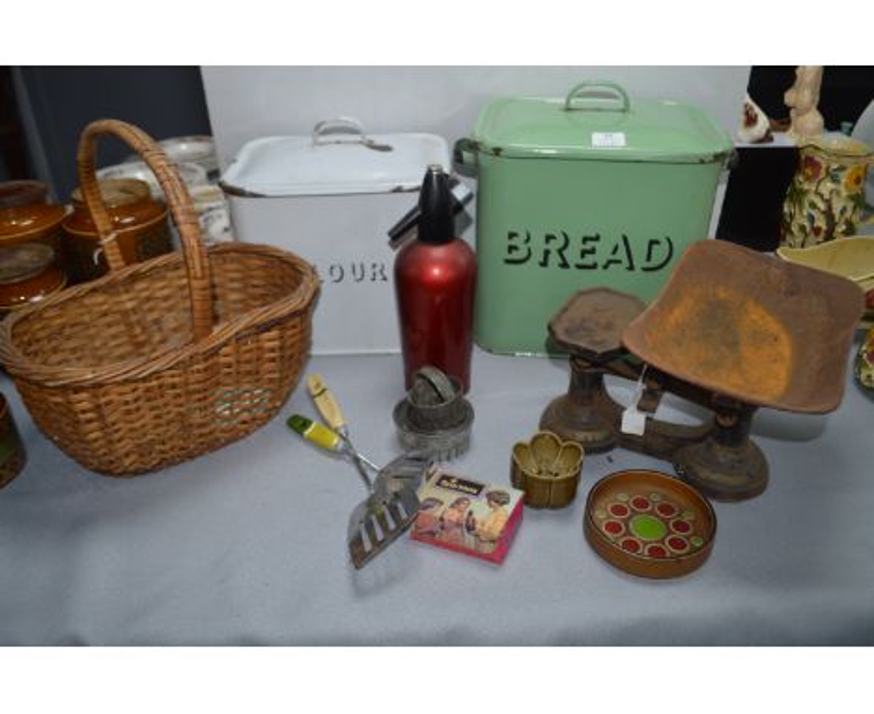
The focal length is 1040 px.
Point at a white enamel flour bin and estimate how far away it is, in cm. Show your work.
Location: (335, 219)
Edge pixels: (316, 126), (372, 352)
Apparent size = sqrt((372 - 316)**2 + (352 - 126)**2) = 233 px
True size ~ 29.7 cm
Distance = focal length * true size / apparent size = 1040 * 29.7 / 233 = 132.6 cm
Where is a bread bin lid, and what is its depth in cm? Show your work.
Location: (600, 128)
Edge pixels: (477, 122), (727, 133)
Apparent size = sqrt((727 - 477)**2 + (133 - 122)**2) = 250 px
True size ~ 31.6 cm
Distance = focal length * true size / apparent size = 1040 * 31.6 / 250 = 131.5 cm
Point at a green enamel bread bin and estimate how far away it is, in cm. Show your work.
Location: (583, 202)
Edge pixels: (477, 294), (697, 109)
Apparent size = sqrt((697 - 477)**2 + (294 - 109)**2) = 287 px
True size ~ 36.4 cm
Distance = focal length * true size / apparent size = 1040 * 36.4 / 287 = 131.9 cm
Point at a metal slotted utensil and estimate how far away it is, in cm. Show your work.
Location: (381, 488)
Edge pixels: (309, 376), (396, 537)
Apparent size = sqrt((396 - 309)**2 + (537 - 376)**2) = 183 px
True size ~ 20.1 cm
Distance = focal length * true size / apparent size = 1040 * 20.1 / 183 = 114.2 cm
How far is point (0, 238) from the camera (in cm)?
130.9
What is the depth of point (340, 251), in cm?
133.8
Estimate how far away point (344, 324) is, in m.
1.408
